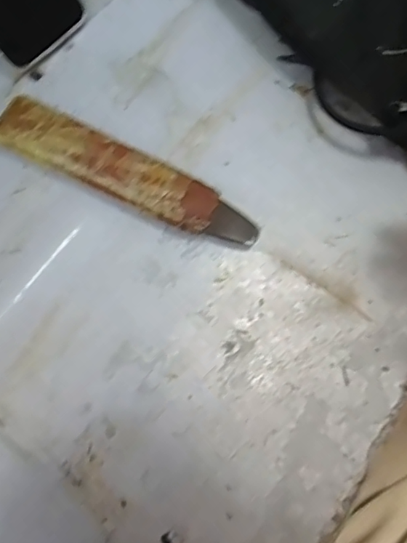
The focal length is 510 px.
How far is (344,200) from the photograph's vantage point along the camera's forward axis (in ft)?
1.153

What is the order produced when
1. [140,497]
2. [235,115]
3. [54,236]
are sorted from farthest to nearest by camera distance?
[235,115]
[54,236]
[140,497]

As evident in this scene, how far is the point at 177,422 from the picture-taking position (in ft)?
1.014

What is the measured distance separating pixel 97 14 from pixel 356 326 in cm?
29.6

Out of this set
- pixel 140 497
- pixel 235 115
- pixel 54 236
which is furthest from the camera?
pixel 235 115

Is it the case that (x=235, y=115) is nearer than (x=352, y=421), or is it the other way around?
(x=352, y=421)

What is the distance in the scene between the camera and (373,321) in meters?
0.334

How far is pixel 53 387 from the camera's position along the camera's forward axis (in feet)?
1.000

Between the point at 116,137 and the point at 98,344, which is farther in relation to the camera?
the point at 116,137

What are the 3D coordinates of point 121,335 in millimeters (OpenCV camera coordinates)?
(-51, 39, 316)

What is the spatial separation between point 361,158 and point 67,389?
24.7 cm

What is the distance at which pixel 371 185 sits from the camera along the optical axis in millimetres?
355

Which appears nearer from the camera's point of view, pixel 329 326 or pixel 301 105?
pixel 329 326

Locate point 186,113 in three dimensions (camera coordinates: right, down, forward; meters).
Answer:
(-0.012, -0.114, 0.358)

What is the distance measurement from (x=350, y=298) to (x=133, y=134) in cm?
18.1

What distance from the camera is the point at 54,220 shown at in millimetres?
329

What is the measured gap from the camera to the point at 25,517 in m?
0.288

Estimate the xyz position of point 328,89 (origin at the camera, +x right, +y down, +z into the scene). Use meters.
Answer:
(0.086, -0.127, 0.355)

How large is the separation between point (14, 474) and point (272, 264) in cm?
19.7

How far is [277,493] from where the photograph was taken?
1.002 feet

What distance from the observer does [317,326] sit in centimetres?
32.9

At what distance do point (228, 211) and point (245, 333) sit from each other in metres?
0.078

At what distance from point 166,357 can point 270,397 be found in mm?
66
